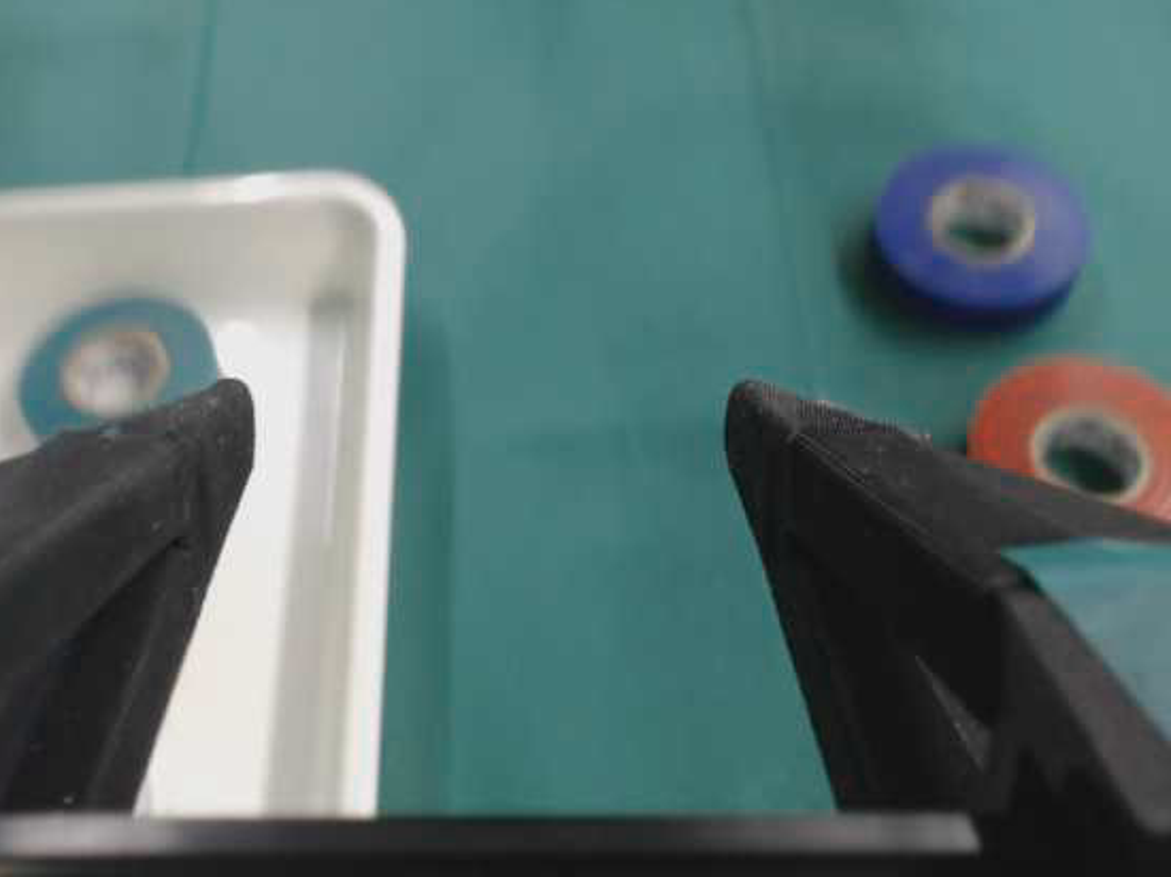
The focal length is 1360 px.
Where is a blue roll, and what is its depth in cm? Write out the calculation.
Pixel: (984, 233)
Endpoints: (876, 235), (1089, 235)
Size in the image = 1089 - 876 = 213 px
Real size: about 7.5 cm
Distance = focal length * real size / size in the image = 1360 * 7.5 / 213 = 47.9 cm
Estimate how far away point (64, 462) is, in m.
0.125
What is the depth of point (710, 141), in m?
0.556
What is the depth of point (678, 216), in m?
0.535
